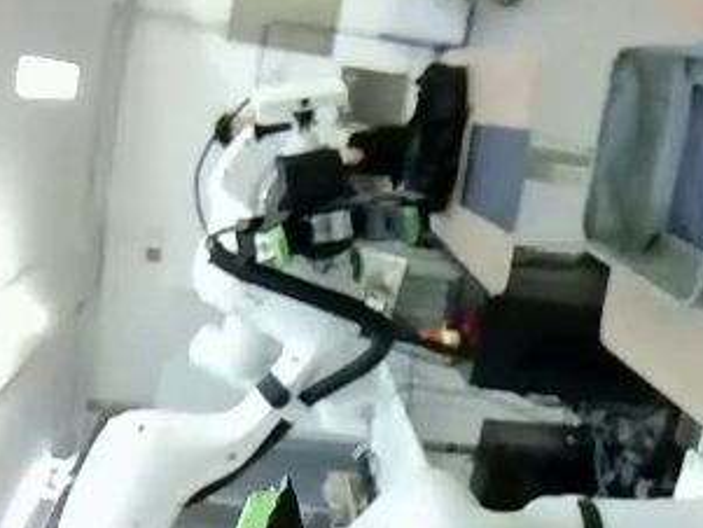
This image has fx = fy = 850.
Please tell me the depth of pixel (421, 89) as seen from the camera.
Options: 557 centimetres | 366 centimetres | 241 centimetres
241 centimetres
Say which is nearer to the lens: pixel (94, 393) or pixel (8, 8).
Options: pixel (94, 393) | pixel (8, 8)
pixel (8, 8)
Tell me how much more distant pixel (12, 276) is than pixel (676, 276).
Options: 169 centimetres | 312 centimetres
312 centimetres
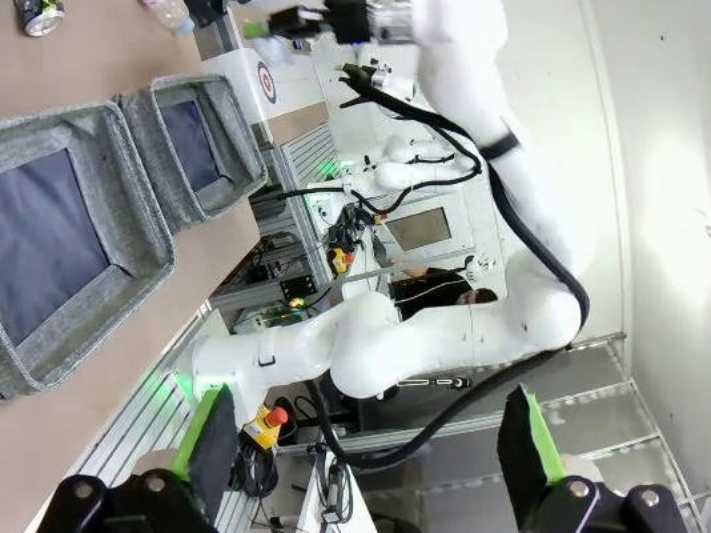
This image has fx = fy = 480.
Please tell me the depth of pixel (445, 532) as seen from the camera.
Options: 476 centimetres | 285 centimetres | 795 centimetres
285 centimetres
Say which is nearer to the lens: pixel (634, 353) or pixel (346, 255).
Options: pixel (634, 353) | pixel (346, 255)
pixel (346, 255)
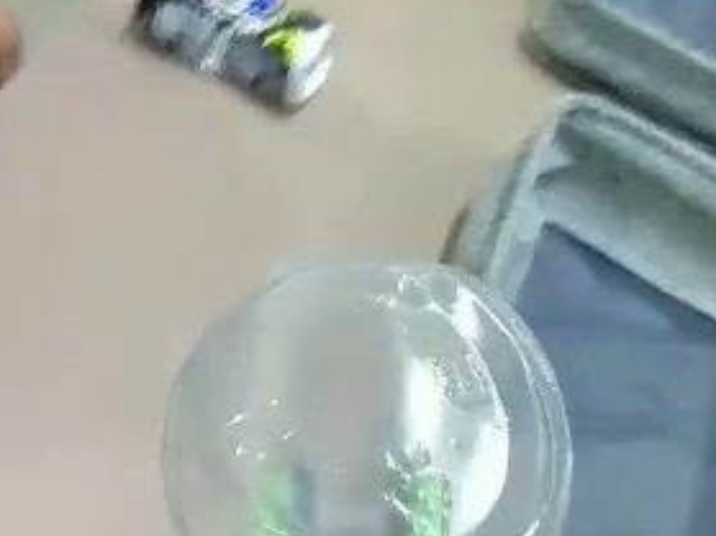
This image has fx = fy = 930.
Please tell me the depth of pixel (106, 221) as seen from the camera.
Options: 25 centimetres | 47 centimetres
47 centimetres
